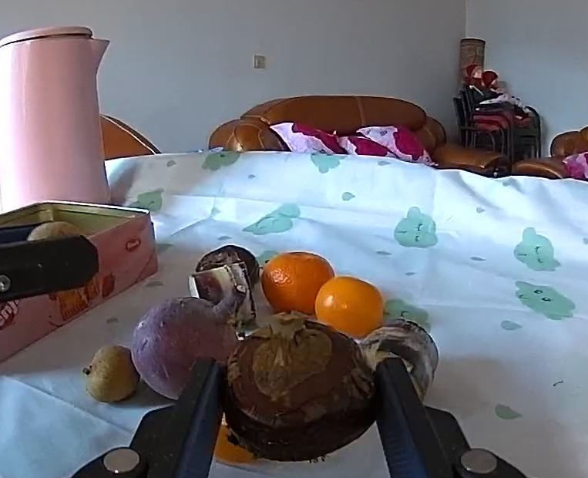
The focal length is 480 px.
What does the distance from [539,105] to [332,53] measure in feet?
6.79

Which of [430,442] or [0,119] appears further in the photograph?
[0,119]

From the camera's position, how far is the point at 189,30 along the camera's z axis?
2693mm

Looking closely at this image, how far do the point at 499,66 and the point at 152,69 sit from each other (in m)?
3.34

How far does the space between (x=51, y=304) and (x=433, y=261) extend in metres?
0.30

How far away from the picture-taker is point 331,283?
0.910ft

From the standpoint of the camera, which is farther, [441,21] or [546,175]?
[441,21]

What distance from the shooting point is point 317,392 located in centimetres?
10.3

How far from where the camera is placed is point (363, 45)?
140.83 inches

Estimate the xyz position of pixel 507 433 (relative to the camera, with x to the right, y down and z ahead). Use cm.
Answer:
(9.5, 8.6, 18.2)

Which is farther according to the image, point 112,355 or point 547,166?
point 547,166

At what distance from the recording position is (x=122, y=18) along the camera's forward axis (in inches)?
95.18

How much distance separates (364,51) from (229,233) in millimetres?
3528

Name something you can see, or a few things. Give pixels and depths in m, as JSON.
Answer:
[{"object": "purple-pink fruit", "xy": [181, 346], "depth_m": 0.192}, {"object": "dark brown mangosteen", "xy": [297, 396], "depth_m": 0.102}, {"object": "small pear", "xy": [110, 373], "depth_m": 0.203}]

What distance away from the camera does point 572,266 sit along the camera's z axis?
0.38 meters

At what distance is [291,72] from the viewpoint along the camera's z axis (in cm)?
322.3

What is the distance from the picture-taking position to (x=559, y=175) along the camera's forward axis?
300.8 cm

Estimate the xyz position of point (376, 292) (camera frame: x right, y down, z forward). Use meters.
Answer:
(0.048, 0.031, 0.271)
